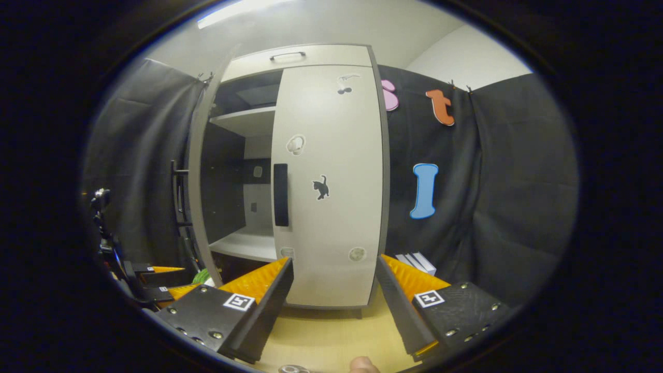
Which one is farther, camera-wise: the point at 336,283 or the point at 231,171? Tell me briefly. The point at 231,171 is the farther one.
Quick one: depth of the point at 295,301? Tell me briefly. Around 375 millimeters.
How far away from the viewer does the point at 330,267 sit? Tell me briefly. It's roughly 361 millimeters from the lens.
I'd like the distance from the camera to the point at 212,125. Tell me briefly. Its depth is about 353 millimeters.
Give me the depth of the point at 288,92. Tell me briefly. Depth: 328 millimeters.
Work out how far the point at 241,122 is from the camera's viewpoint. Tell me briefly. Around 391 millimeters.
